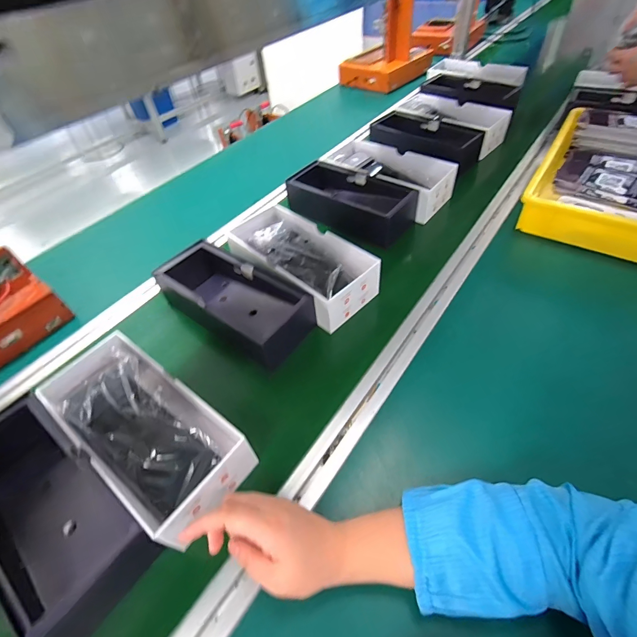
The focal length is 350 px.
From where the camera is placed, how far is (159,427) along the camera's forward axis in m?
0.433

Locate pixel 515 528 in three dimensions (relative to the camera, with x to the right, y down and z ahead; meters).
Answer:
(0.168, 0.180, 0.301)

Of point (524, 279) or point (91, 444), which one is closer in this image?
point (91, 444)

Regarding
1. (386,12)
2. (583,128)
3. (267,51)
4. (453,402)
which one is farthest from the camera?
(267,51)

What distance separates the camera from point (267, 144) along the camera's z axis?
1307 mm

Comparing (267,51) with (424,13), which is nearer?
(424,13)

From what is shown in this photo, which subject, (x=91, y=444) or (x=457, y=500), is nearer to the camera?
(x=457, y=500)

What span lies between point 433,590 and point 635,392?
0.367 metres

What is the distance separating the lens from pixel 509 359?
0.511 m

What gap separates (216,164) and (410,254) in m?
0.870

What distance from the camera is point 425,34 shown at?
138.1 centimetres

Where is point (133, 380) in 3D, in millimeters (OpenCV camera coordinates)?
(-244, 81, 462)

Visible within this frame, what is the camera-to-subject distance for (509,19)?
5.369 ft

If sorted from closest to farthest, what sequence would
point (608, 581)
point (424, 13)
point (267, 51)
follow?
point (608, 581) < point (424, 13) < point (267, 51)

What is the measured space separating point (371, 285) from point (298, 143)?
0.980 meters

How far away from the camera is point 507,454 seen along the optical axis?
1.432 feet

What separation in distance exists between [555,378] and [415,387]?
0.199 m

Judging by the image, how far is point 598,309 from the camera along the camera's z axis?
52.6cm

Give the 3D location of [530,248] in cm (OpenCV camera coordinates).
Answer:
(36.7, -12.2, 60.9)

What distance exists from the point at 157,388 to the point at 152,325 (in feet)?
0.510

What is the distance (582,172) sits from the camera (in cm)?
74.1

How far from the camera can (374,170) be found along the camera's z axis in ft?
2.601

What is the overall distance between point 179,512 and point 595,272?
2.205 feet
